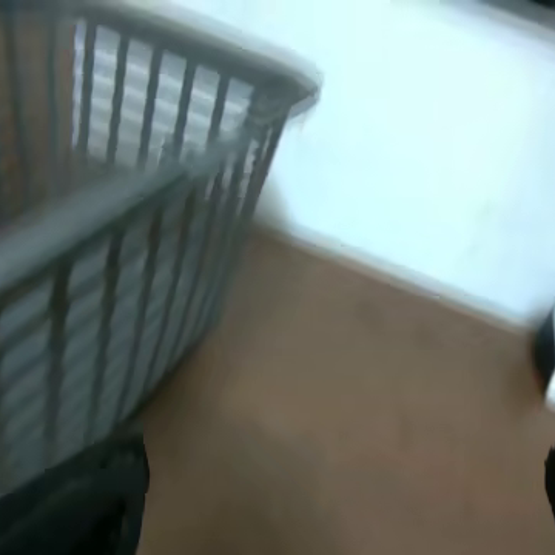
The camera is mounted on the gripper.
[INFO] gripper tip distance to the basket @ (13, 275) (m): 0.124
